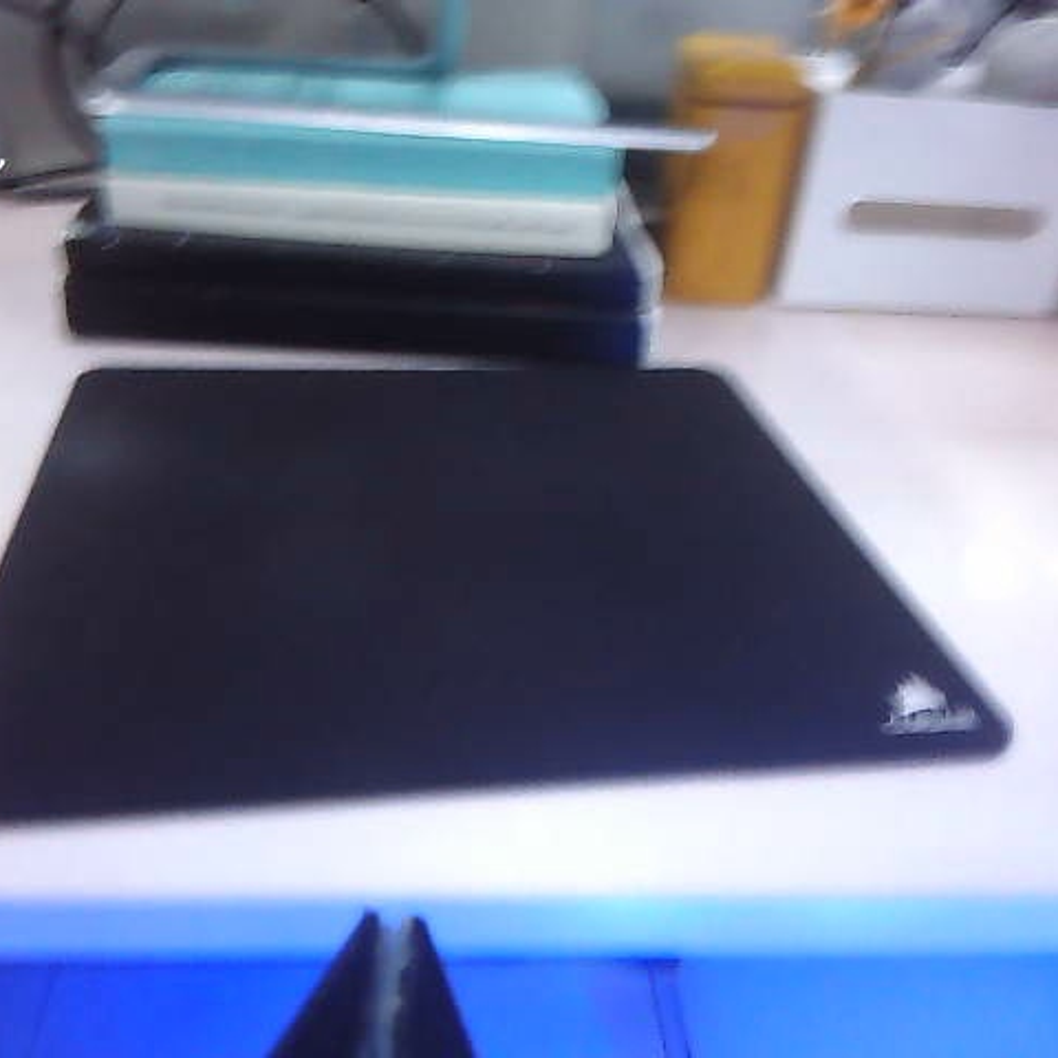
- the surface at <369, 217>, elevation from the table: 2.2 inches
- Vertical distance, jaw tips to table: 5.2 inches
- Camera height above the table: 8.5 inches
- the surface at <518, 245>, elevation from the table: 1.9 inches
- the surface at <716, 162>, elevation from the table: 3.2 inches
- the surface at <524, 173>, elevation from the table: 3.1 inches
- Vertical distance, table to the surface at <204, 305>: 0.8 inches
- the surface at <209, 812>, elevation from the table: 0.0 inches
